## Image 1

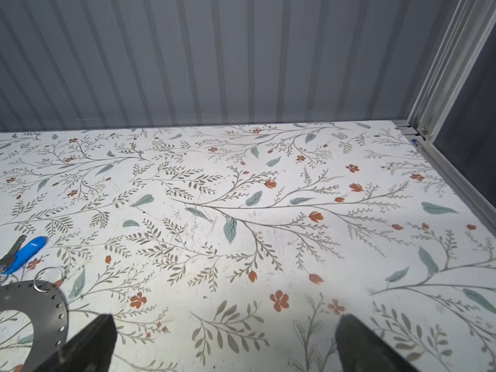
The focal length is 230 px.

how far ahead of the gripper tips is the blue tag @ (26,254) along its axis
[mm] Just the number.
142
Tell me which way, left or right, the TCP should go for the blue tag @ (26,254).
left
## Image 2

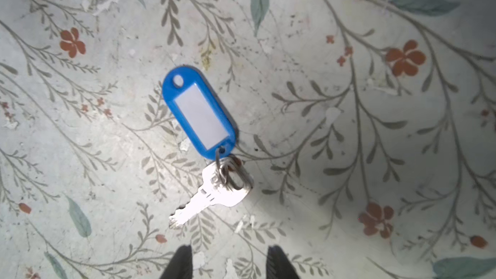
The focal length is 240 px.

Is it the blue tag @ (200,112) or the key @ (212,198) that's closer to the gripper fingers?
key
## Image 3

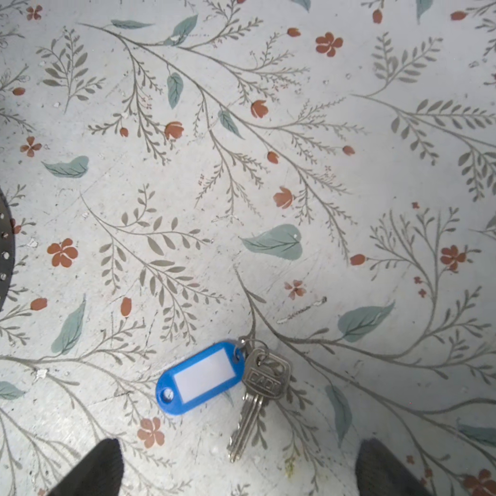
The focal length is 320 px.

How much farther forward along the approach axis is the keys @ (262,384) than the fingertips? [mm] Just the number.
60
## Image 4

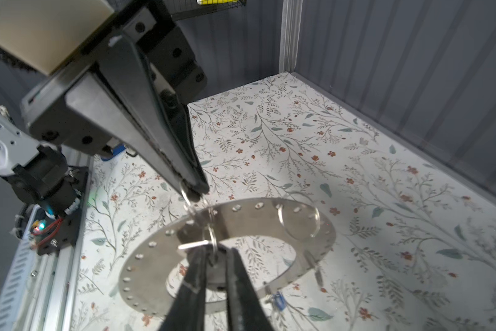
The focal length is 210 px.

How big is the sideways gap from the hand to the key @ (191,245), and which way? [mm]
left: 11
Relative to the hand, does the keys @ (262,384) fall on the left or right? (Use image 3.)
right
